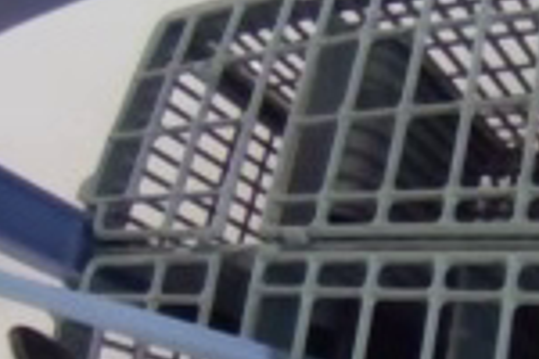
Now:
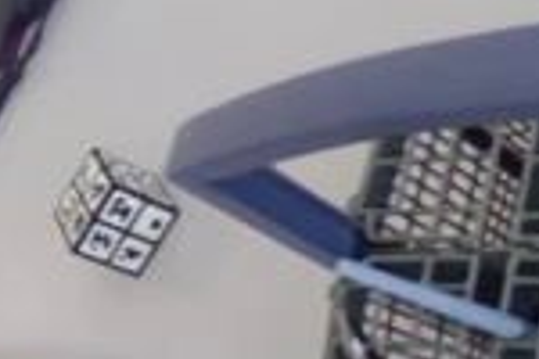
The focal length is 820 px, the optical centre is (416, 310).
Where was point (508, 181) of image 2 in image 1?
[266, 148]
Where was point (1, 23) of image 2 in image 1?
out of view
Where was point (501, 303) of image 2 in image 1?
[242, 322]
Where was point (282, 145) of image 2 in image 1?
out of view
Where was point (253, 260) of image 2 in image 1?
hidden
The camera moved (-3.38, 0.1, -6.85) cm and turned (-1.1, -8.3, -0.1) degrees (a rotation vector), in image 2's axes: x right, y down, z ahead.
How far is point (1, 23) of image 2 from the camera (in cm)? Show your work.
Match in image 1: out of view, so can't triangulate
Depth ~ 87.6 cm
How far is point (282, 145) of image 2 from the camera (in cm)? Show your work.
Match in image 1: out of view, so can't triangulate
Depth ~ 17.2 cm
